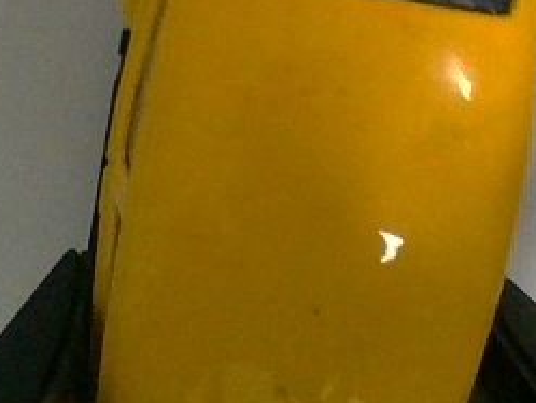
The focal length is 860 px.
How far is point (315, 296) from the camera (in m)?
0.07
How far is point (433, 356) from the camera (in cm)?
7.3
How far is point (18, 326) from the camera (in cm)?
7.8
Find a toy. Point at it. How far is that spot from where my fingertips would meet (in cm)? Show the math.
Where the fingertips would meet: pixel (248, 256), depth: about 10.2 cm
Toy: pixel (328, 190), depth: about 7.0 cm
Ahead = object depth - fingertip depth = 7.0 - 10.2 = -3.2 cm
Right of the fingertips: about 0.4 cm
Down from the fingertips: about -1.2 cm
Straight-line distance = sqrt(ahead^2 + right^2 + down^2) = sqrt((-3.2)^2 + 0.4^2 + (-1.2)^2) = 3.4 cm
